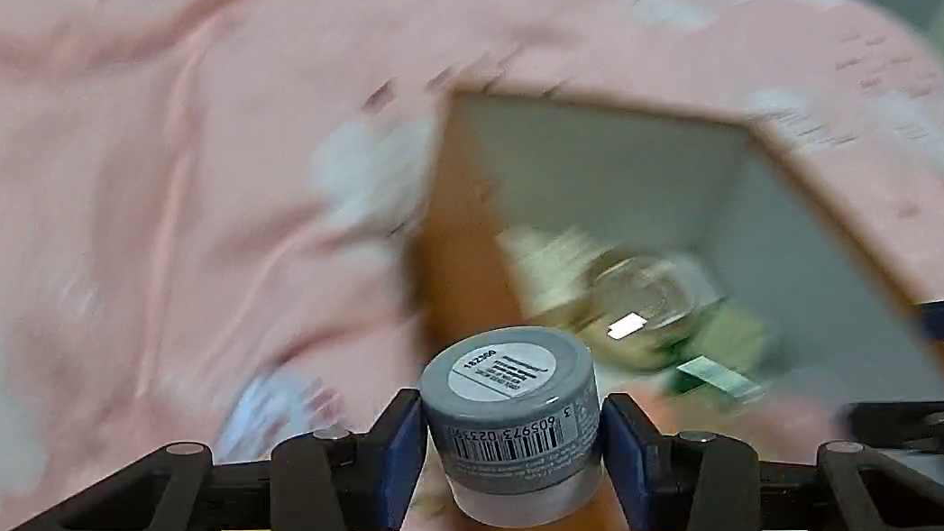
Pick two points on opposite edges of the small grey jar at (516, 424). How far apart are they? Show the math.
Real size ≈ 4.3 cm
Edges: (497, 329), (536, 525)
Size in the image = √((536 − 497)² + (525 − 329)²) = 200 px
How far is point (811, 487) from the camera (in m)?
0.09
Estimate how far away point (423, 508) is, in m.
0.26
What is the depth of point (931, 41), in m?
2.30
